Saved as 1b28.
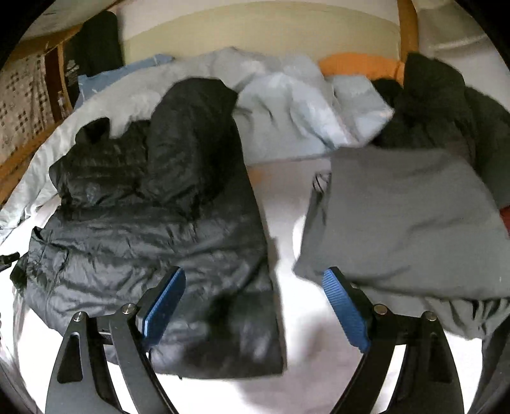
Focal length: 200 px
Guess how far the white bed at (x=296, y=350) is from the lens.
From the look of it, the white bed at (x=296, y=350) is 14.5 cm from the camera.
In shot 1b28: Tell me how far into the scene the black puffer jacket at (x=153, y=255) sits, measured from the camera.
The camera's distance to the black puffer jacket at (x=153, y=255) comes out to 20.9 cm.
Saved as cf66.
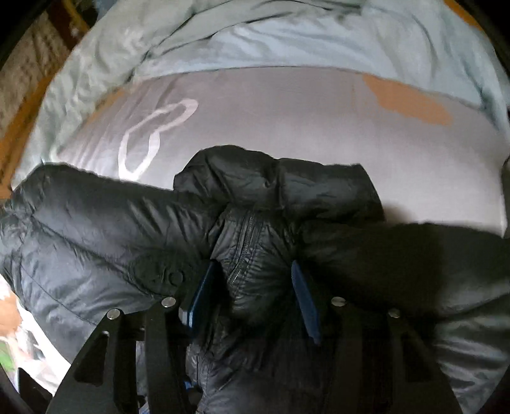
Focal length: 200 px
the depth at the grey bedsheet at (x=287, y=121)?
The image puts the grey bedsheet at (x=287, y=121) at a depth of 16.4 cm.
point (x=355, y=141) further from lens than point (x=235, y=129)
No.
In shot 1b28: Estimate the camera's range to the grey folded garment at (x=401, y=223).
The camera is separated from the grey folded garment at (x=401, y=223) by 13.4 cm.
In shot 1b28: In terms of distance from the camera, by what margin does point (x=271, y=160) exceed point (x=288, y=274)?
The difference in camera distance, point (x=271, y=160) minus point (x=288, y=274), is 19.2 cm.
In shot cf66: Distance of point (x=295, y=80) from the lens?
The range from the camera to point (x=295, y=80) is 18.3 cm.
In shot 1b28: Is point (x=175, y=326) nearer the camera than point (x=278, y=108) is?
Yes.
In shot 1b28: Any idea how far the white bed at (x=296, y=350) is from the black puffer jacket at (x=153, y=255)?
Between the white bed at (x=296, y=350) and the black puffer jacket at (x=153, y=255), the distance is 18.8 cm.
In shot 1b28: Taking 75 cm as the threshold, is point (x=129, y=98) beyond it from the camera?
No.
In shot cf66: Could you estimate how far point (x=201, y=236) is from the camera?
From the lens, point (x=201, y=236) is about 11.9 cm away.
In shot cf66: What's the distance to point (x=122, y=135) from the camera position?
The camera sees point (x=122, y=135) at a depth of 22.4 cm.
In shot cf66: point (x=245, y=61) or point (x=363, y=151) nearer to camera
In the comparison between point (x=245, y=61) and point (x=363, y=151), the closer to the camera is point (x=363, y=151).
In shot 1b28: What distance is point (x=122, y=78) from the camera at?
From where the picture was taken, point (x=122, y=78) is about 50.8 cm away.
